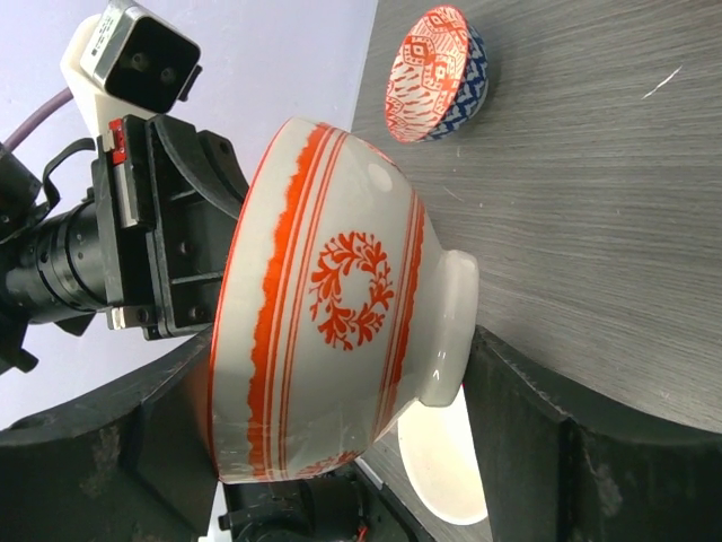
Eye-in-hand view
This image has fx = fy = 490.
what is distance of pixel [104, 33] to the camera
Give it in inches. 8.8
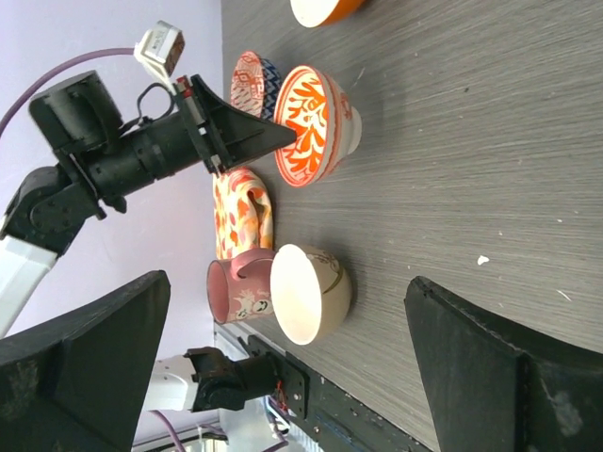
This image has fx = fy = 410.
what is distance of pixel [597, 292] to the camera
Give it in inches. 10.2
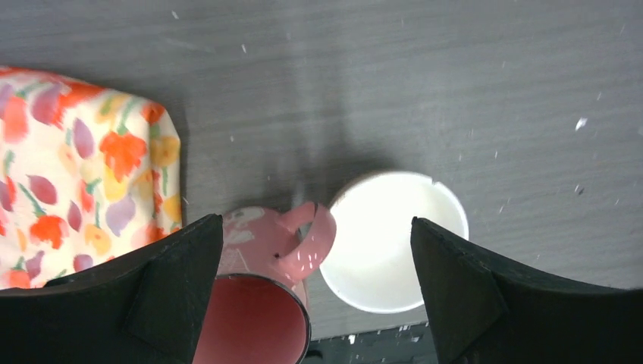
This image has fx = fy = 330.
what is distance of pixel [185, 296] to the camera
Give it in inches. 4.3
